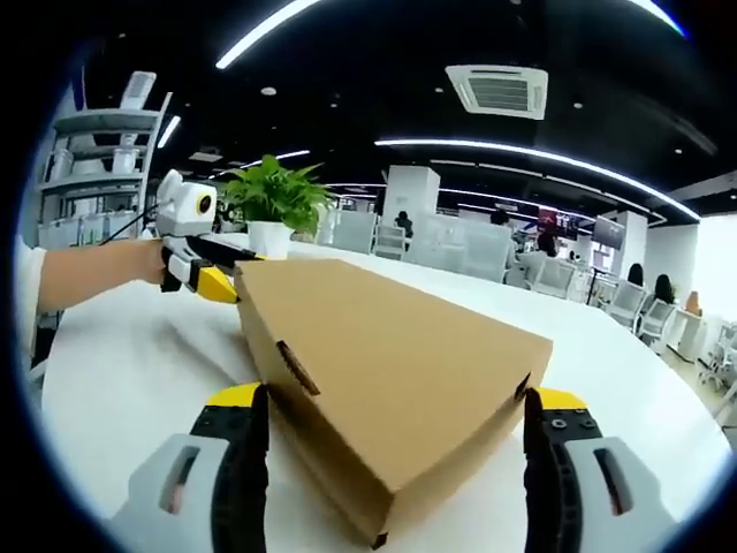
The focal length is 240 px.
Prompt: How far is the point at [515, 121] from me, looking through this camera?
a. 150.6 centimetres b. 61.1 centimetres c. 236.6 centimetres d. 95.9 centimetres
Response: c.

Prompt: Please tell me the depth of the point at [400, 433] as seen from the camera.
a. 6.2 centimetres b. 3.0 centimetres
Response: a.

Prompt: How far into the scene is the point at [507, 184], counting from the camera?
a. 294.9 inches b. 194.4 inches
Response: b.

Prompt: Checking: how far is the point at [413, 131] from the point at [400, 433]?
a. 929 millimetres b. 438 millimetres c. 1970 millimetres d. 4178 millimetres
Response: d.

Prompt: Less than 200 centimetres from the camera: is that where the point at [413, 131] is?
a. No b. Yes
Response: a.

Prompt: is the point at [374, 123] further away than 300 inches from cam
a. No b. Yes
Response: a.

